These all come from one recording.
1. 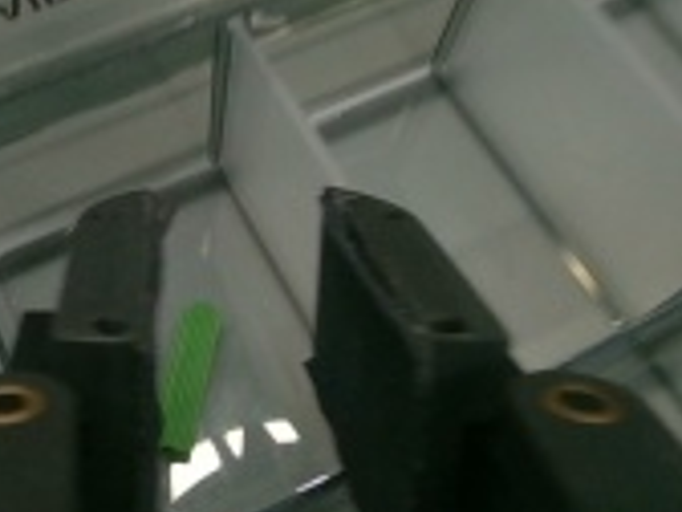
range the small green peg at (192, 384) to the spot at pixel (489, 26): 8.0 cm
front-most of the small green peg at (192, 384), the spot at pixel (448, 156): the small green peg at (192, 384)
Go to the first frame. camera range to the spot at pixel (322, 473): 14.2 cm
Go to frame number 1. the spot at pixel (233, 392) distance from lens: 14.5 cm
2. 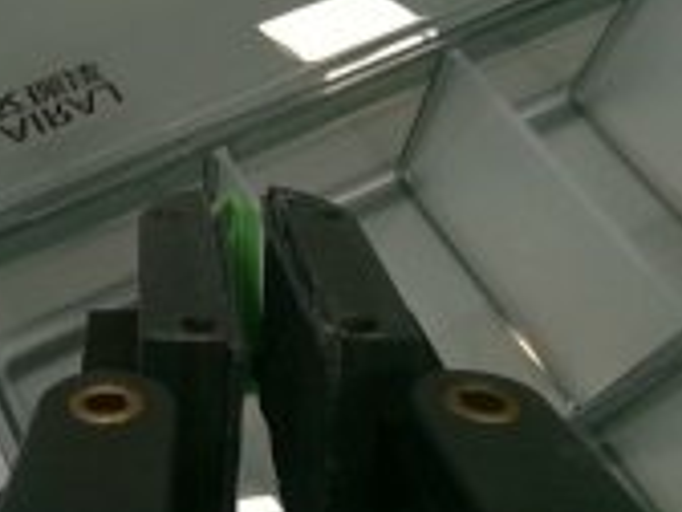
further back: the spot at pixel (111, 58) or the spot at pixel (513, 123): the spot at pixel (111, 58)
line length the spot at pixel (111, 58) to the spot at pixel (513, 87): 9.0 cm
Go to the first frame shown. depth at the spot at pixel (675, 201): 14.2 cm
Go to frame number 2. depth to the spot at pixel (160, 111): 18.5 cm
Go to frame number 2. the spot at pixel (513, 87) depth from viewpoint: 20.7 cm
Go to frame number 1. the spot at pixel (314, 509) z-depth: 13.8 cm
